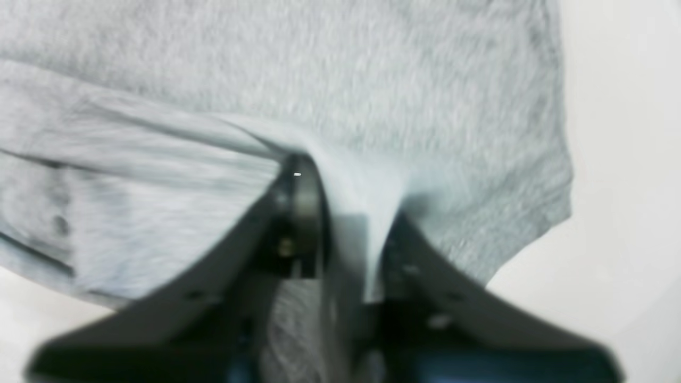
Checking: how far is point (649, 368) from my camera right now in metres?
0.18 m

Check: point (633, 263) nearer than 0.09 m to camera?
no

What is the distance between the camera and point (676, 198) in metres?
0.19 m

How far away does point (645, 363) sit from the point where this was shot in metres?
0.18 m

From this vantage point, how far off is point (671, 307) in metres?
0.19 m

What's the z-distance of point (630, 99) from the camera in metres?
0.19 m

